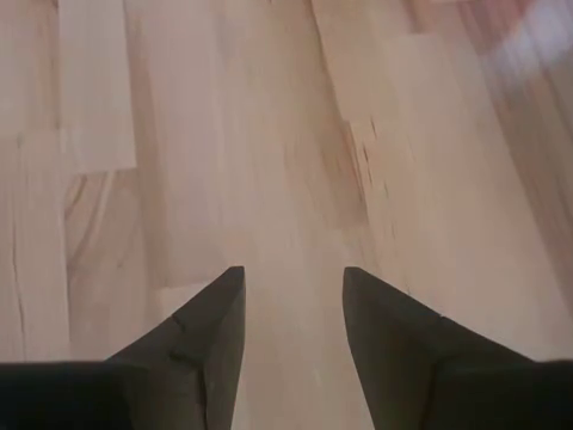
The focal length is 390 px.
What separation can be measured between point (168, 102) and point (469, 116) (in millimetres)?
209

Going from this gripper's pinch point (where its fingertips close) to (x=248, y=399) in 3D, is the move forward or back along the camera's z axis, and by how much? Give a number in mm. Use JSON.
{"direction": "forward", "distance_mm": 100}

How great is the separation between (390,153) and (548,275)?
4.89 inches

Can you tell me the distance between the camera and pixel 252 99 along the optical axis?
26.4 cm

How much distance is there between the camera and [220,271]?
22.8 cm

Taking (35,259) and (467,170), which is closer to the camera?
(35,259)

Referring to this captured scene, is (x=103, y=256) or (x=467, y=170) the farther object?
(x=467, y=170)

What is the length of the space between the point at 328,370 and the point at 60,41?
11.02 inches

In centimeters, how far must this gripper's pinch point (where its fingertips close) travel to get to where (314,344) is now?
12.6

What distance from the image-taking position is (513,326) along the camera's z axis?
240mm

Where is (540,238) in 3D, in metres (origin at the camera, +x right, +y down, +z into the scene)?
(0.164, 0.015, 0.259)

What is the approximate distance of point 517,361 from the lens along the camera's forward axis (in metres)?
0.064

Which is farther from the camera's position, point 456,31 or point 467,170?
point 456,31

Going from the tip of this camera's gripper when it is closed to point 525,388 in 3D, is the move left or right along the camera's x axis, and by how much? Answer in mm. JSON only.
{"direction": "right", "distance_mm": 23}

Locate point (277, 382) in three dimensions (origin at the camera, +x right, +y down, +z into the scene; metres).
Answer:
(-0.005, 0.093, 0.214)

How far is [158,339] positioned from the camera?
2.50 inches

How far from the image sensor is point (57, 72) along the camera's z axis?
0.253m

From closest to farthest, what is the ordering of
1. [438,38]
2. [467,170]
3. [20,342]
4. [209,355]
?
[209,355]
[20,342]
[467,170]
[438,38]

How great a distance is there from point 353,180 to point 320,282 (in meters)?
0.070

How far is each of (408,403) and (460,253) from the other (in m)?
0.198

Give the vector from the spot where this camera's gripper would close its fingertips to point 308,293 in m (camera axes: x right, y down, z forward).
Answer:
(0.009, 0.027, 0.121)

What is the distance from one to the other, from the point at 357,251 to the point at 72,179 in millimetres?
182

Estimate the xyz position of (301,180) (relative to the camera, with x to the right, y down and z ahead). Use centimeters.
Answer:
(0.9, -2.2, 25.1)

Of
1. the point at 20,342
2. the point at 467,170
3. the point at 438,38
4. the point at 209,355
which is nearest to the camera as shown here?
the point at 209,355

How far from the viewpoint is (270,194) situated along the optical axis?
246mm

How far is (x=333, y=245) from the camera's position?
0.789 feet

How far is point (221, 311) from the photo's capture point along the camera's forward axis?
0.247 feet
